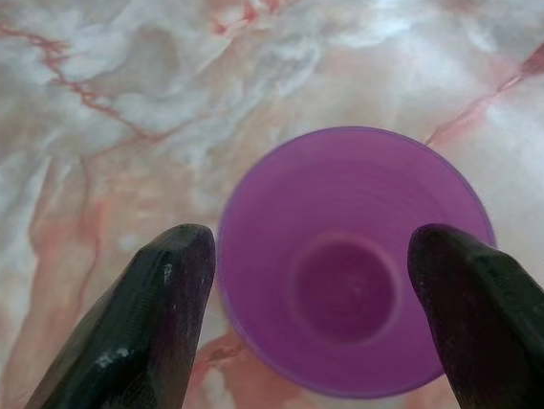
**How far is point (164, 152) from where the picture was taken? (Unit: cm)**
23.5 centimetres

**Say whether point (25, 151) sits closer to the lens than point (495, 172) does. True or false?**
false

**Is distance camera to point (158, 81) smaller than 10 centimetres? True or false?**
false

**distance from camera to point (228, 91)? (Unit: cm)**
24.4 centimetres

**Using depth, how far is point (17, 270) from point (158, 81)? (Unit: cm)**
14.4 centimetres

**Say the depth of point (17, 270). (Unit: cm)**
22.6 centimetres

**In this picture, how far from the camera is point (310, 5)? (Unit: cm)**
25.8 centimetres

